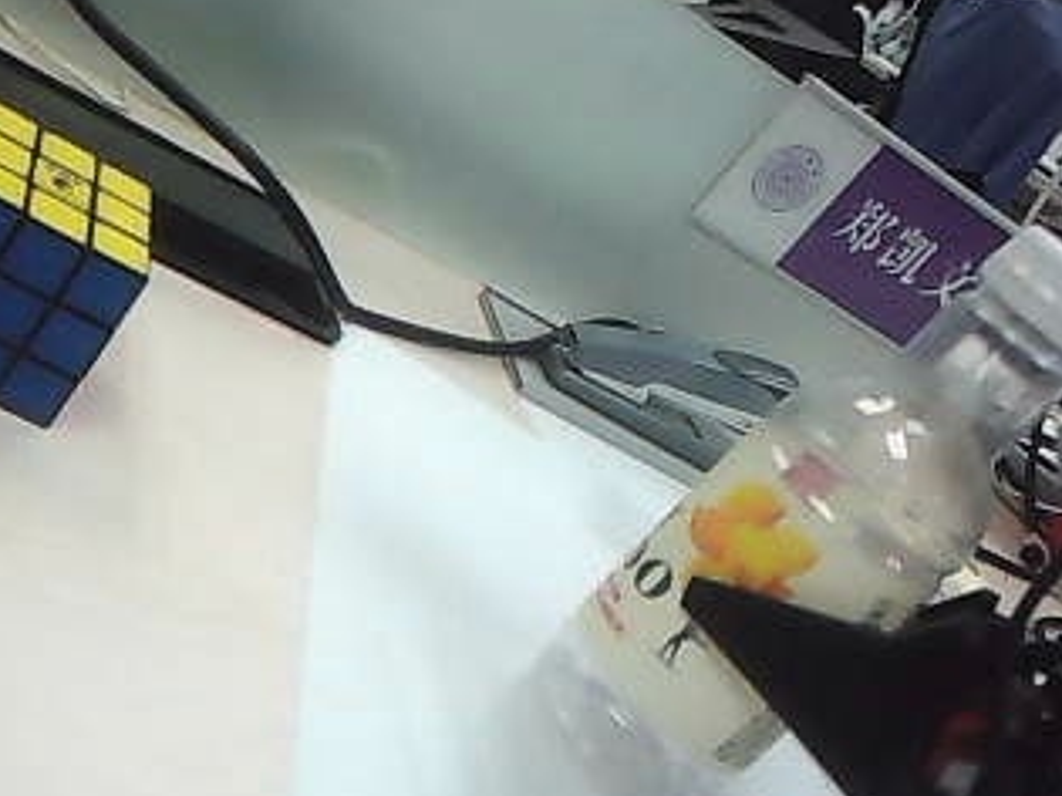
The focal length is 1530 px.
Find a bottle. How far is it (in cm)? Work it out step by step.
Location: (847, 497)
Edges: (762, 426), (922, 599)
Size in the image = sqrt((922 - 762)**2 + (599 - 426)**2) = 236 px
Physical size ~ 6.6 cm
Distance = focal length * physical size / size in the image = 1530 * 6.6 / 236 = 42.8 cm
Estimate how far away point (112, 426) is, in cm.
46.1
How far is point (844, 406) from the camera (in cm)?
45.7
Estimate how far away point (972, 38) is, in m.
3.471
